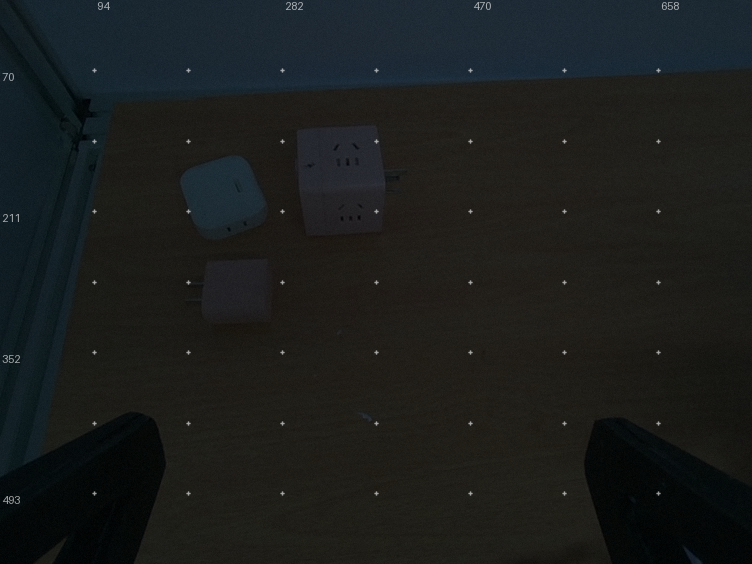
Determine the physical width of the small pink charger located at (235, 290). roughly 45 millimeters
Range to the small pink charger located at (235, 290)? roughly 306 millimeters
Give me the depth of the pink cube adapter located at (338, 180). roughly 312 millimeters
